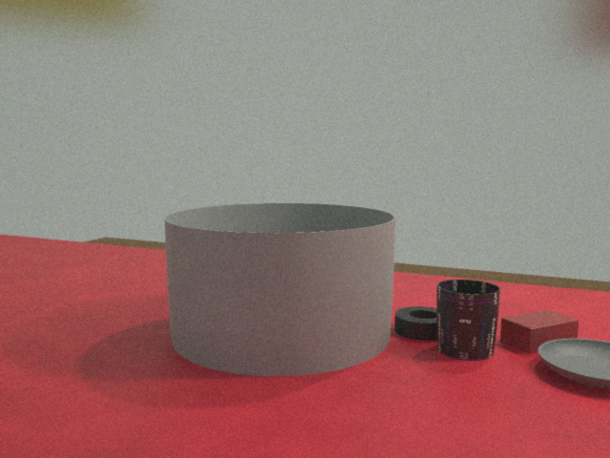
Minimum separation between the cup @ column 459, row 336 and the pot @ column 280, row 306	4.4 centimeters
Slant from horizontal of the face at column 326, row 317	88°
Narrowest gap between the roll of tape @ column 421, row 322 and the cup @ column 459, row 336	0.8 centimeters
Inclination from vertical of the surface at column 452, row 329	3°
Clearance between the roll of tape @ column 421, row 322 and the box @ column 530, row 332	5.0 centimeters
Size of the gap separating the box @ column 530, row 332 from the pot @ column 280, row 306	11.3 centimeters
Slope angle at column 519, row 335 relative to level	90°
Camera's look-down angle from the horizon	9°
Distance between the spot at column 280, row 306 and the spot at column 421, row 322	18.0 centimeters
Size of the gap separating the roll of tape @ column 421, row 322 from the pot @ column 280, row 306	0.7 centimeters
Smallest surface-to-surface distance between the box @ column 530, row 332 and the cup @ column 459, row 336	2.2 centimeters
